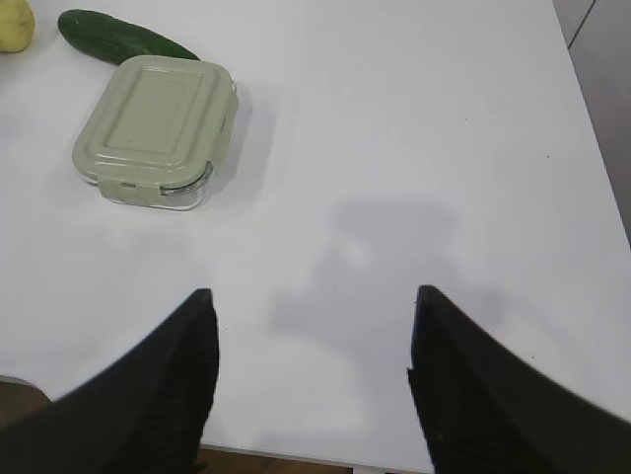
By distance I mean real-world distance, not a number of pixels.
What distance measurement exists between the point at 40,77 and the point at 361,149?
0.331 m

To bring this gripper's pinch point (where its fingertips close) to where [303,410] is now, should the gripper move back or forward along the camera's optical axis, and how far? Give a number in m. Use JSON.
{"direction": "forward", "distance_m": 0.200}

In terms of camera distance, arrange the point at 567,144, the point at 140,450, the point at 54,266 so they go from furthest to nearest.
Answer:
the point at 567,144
the point at 54,266
the point at 140,450

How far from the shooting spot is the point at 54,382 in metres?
0.323

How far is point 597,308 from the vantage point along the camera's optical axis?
0.376 m

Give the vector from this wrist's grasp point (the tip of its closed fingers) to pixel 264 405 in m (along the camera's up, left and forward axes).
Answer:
(-0.098, 0.034, 0.200)

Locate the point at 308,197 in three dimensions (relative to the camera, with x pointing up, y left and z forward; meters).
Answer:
(0.019, 0.008, 0.422)

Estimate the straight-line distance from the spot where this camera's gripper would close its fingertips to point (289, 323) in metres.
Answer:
0.240

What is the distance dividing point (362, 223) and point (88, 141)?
0.732 feet

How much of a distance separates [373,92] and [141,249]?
27.8 centimetres

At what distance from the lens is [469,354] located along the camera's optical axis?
0.283ft

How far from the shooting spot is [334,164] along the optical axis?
44.5cm

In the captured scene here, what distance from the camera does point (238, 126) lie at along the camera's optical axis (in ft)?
1.533

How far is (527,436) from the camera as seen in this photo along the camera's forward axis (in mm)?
62

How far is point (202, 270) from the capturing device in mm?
376

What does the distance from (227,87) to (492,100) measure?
27.5cm

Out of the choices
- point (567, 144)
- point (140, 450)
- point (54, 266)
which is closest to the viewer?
point (140, 450)

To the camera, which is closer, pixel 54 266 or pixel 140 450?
pixel 140 450

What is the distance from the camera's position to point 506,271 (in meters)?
0.390

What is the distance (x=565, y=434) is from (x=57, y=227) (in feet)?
1.337

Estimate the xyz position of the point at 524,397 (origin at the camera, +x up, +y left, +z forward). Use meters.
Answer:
(-0.027, -0.031, 0.073)

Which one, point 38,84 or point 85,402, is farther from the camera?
point 38,84

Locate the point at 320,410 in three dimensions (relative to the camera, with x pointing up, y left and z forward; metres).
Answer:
(-0.127, -0.002, 0.322)

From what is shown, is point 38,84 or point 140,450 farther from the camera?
point 38,84

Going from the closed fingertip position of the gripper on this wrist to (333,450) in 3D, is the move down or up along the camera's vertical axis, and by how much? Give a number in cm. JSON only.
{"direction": "down", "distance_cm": 12.1}

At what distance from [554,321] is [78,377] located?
1.122ft

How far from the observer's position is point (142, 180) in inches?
13.90
